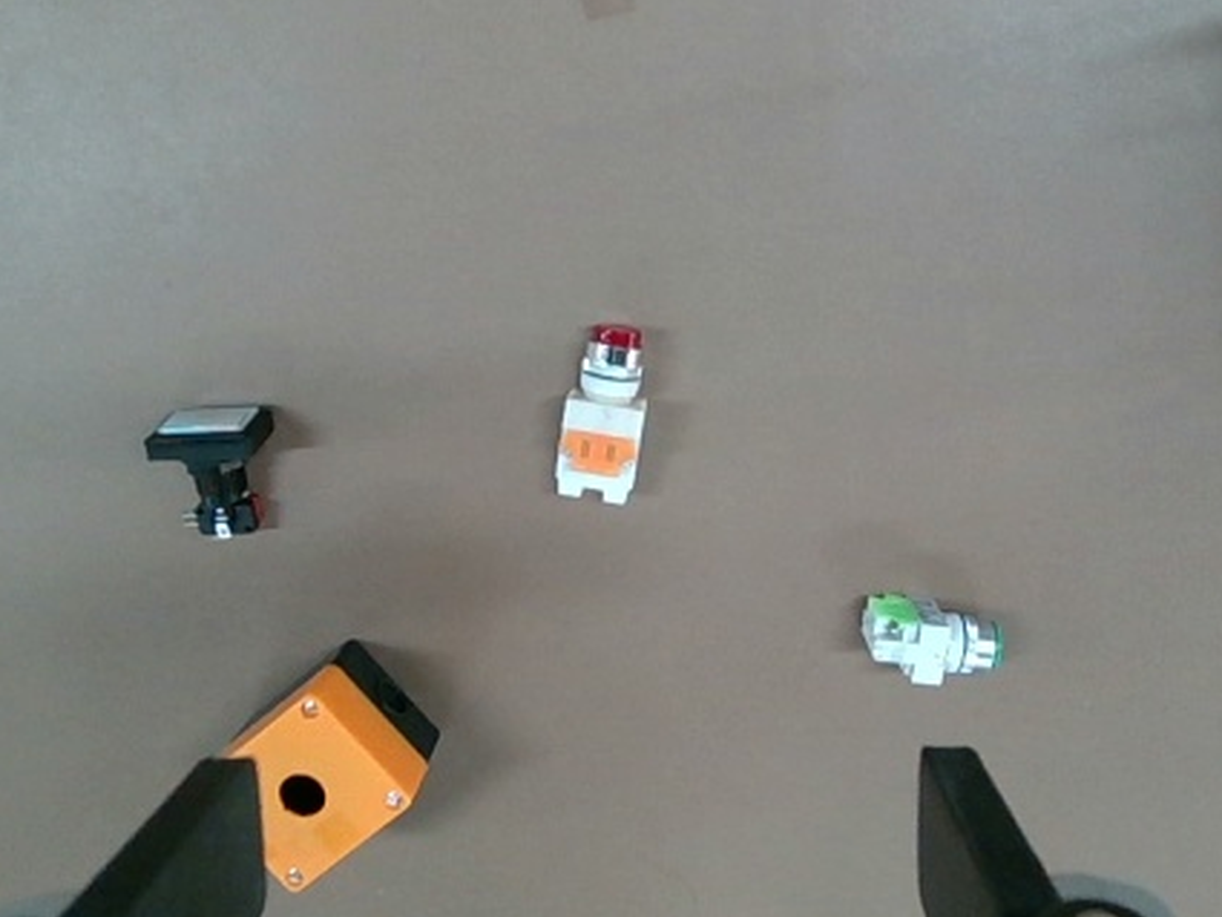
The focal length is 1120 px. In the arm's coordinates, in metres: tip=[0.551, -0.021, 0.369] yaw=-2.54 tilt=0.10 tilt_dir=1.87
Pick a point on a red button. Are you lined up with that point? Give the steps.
Red button: at (602, 424)
Going straight down, the gripper lands at: (669, 343)
Offset right in the picture: about -0.032 m
Offset up in the picture: about -0.034 m
Picture right, in the arm's axes = (cos(yaw), sin(yaw)) = (cos(-2.54), sin(-2.54)) = (-0.824, -0.566)
Picture up, in the arm's axes = (-sin(yaw), cos(yaw)) = (0.566, -0.824)
Move = offset right * picture right + offset up * picture up = -0.032 * (-0.824, -0.566) + (-0.034) * (0.566, -0.824) = (0.007, 0.046) m
Target = tip + move = (0.551, -0.021) + (0.007, 0.046) = (0.558, 0.025) m
Distance to move = sqrt(0.007^2 + 0.046^2) = 0.047 m
Lined up (within 0.02 m)? 0.047 >= 0.02, so no
